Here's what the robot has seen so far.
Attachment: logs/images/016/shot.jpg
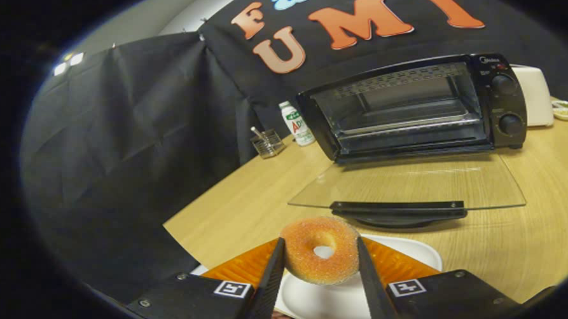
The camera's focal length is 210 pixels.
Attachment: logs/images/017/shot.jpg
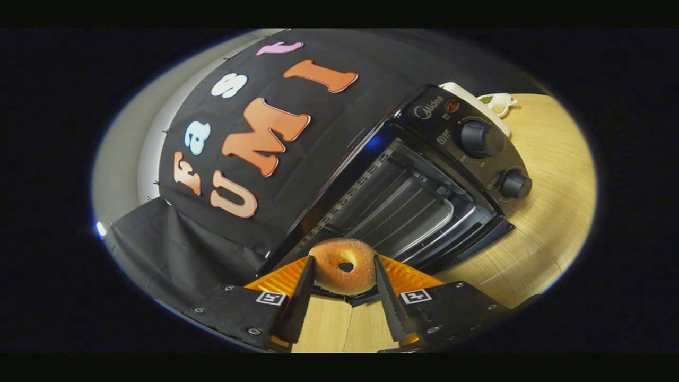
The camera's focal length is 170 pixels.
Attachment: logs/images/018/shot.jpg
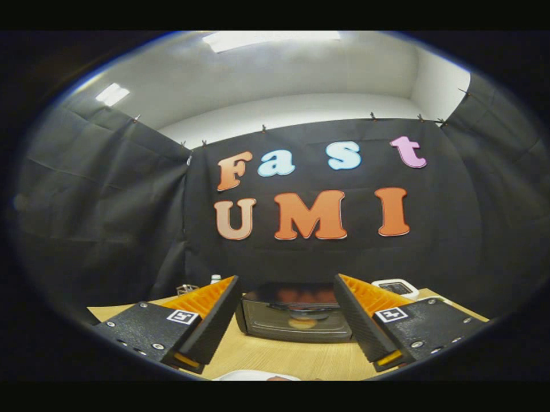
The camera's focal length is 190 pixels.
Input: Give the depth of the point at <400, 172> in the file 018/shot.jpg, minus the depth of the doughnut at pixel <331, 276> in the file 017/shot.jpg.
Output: 28.8 inches
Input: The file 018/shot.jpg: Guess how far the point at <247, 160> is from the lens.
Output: approximately 48.7 inches
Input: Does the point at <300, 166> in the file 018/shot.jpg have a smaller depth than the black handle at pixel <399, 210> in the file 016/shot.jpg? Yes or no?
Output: no
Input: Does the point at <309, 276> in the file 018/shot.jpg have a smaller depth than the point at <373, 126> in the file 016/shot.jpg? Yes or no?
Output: no
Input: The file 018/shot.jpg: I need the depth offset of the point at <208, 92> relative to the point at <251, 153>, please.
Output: approximately 28.1 inches
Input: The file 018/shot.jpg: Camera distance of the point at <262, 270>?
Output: approximately 40.8 inches
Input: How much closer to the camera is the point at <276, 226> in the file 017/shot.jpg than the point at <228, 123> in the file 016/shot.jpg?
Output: 12.9 inches
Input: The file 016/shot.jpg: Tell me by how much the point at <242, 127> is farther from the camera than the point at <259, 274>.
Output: approximately 48.4 inches
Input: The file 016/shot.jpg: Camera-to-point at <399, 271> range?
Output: approximately 3.0 inches
